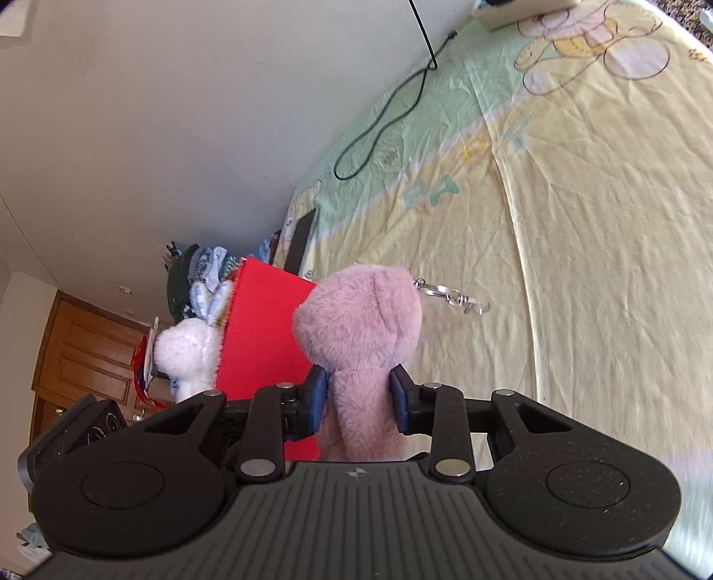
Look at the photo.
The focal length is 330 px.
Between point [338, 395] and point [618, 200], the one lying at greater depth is point [618, 200].
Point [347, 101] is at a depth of 55.0 cm.
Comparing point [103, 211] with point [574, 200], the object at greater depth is point [103, 211].
